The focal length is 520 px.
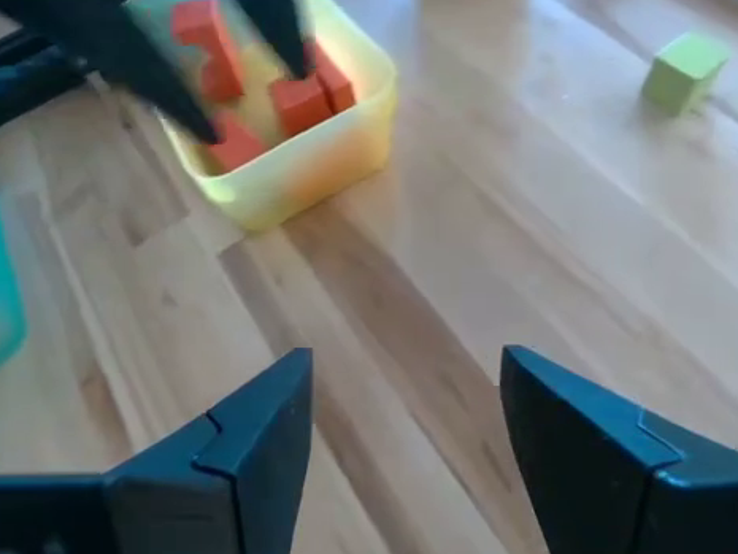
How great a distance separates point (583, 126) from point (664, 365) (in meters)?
0.16

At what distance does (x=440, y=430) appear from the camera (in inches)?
10.08

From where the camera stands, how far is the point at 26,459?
0.28m

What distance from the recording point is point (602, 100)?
1.112 feet

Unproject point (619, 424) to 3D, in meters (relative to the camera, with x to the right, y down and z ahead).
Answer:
(0.034, 0.020, 0.071)

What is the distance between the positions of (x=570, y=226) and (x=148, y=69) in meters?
0.24

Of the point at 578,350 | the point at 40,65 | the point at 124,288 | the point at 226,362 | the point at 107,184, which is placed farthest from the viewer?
the point at 40,65

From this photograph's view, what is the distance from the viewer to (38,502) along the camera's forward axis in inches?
1.39

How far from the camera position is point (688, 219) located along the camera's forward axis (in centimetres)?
29.2

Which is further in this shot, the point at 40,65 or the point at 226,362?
the point at 40,65

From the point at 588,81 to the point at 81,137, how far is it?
36.9 centimetres

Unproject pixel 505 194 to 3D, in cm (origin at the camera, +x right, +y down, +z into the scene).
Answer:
(8.3, -5.0, 31.5)

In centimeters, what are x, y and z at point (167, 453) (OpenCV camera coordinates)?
(-2.5, 2.2, 6.3)

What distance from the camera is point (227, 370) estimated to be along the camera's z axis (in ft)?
0.93

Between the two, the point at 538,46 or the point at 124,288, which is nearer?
the point at 124,288

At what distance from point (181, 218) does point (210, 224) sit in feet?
0.07

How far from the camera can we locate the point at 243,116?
0.37m

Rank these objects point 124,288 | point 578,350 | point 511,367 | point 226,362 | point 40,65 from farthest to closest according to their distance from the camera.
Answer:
point 40,65 > point 124,288 > point 226,362 > point 578,350 > point 511,367

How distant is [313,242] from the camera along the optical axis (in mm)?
317

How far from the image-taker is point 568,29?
1.226 ft

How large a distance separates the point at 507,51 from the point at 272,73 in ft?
0.57

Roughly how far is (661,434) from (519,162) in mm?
279

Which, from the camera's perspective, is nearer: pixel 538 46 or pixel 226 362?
pixel 226 362
